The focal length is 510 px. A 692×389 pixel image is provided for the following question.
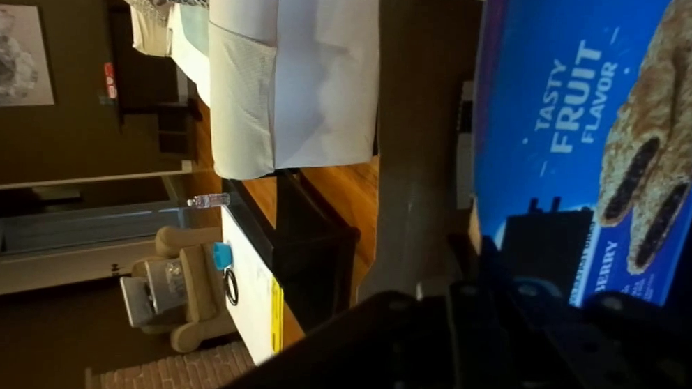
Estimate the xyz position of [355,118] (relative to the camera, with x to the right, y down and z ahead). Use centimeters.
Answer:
(3.8, -28.5, 192.3)

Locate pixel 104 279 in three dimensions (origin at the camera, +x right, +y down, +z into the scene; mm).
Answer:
(-2556, 906, 5617)

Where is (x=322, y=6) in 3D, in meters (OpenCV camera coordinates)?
(-0.072, -0.602, 1.661)

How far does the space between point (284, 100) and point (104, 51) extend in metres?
3.81

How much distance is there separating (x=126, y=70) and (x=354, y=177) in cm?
333.0

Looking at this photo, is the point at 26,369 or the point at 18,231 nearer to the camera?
the point at 26,369

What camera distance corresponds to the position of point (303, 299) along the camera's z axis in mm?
2440

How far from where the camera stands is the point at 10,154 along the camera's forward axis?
5000 mm

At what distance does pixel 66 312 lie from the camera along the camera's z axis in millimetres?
5153

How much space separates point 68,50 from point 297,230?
11.328 ft

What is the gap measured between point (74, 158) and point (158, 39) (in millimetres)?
2953

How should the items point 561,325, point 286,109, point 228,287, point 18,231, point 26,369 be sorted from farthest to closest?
point 18,231
point 26,369
point 228,287
point 286,109
point 561,325

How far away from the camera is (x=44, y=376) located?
4.42 metres

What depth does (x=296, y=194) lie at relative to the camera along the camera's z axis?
2.80 meters

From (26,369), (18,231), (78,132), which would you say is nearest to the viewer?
(26,369)

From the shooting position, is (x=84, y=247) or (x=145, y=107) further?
(x=84, y=247)

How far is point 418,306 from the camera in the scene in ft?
0.39

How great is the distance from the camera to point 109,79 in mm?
4796

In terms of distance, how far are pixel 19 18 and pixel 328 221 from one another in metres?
3.67

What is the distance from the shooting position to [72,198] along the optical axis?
5.80 meters

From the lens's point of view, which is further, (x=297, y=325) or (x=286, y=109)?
(x=297, y=325)

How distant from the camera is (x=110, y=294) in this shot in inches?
214.88

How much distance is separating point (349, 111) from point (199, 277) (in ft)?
10.44
